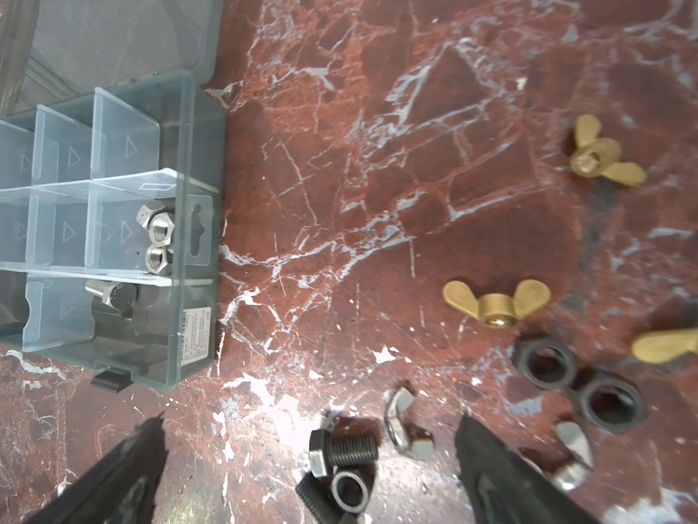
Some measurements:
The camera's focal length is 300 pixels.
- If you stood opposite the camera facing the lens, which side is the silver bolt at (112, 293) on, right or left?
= right
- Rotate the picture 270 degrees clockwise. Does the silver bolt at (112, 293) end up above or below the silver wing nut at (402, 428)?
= below
